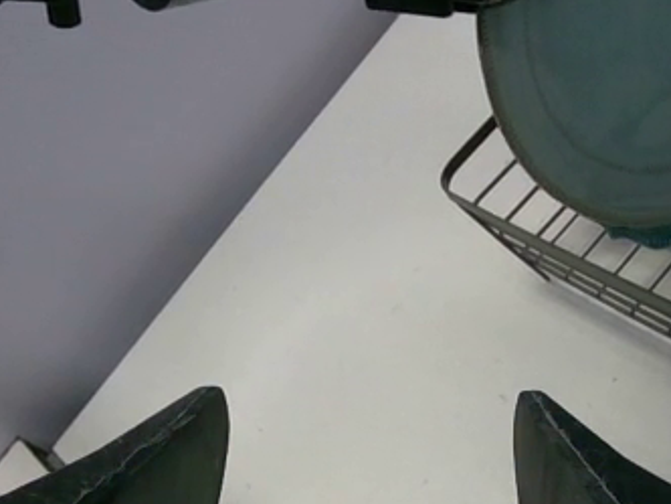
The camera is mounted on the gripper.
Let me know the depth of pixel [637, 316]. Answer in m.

Depth: 0.495 m.

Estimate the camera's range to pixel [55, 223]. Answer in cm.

Its depth is about 81.5 cm.

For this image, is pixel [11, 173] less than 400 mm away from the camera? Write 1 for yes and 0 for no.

0

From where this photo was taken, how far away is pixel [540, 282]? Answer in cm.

I'd say 57.5 cm.

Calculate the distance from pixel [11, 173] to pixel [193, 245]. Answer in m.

About 0.207 m, straight-line.

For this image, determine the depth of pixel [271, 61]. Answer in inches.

Approximately 36.5 in.

